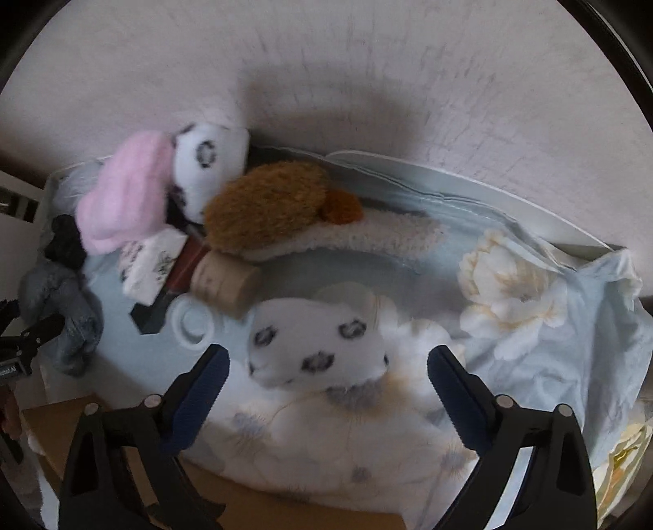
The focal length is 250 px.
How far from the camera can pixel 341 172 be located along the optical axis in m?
0.136

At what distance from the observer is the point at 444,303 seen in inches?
5.57

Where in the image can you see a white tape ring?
(194, 322)

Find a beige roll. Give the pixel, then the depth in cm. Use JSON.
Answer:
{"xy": [227, 281], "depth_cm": 12.8}

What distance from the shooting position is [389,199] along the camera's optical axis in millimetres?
139

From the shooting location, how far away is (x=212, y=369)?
89mm

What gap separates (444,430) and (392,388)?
0.054 meters

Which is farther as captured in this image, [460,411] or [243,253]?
[243,253]

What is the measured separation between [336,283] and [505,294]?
0.110m

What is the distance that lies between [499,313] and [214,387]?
168mm

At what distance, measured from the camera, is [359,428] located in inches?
5.36

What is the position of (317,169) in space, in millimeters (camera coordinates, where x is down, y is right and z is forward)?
(-57, -6, 130)

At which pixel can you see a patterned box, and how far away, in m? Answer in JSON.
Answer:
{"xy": [151, 261], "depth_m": 0.126}

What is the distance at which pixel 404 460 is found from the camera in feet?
0.431

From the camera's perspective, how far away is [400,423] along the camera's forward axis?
0.444 ft

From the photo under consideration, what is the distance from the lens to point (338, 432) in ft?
0.447

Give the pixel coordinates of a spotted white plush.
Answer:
(208, 159)

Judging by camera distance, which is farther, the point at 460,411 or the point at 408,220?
the point at 408,220

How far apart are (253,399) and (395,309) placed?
0.105 meters

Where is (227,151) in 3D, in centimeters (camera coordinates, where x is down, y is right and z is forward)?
(-7.2, -6.0, 12.7)
